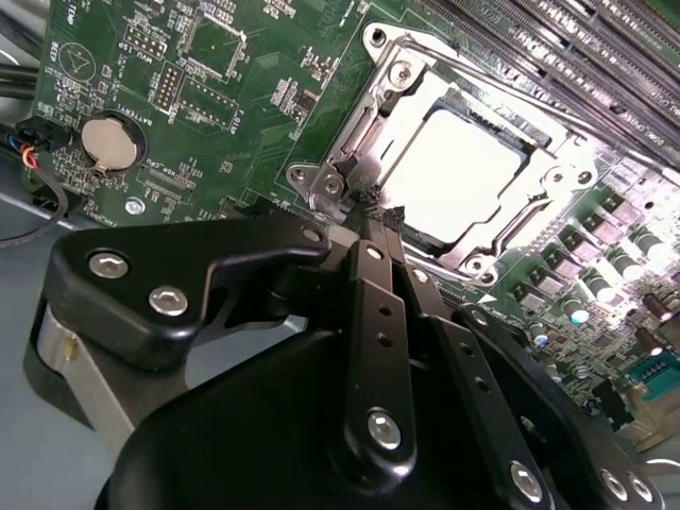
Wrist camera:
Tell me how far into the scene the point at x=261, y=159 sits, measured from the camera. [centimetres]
16.0 centimetres
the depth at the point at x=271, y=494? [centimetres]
5.5 centimetres
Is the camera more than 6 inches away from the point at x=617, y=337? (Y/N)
Y
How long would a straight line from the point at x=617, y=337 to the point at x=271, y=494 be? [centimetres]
20.9 centimetres
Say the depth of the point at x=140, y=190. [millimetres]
169 millimetres
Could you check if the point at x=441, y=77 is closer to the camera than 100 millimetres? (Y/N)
N
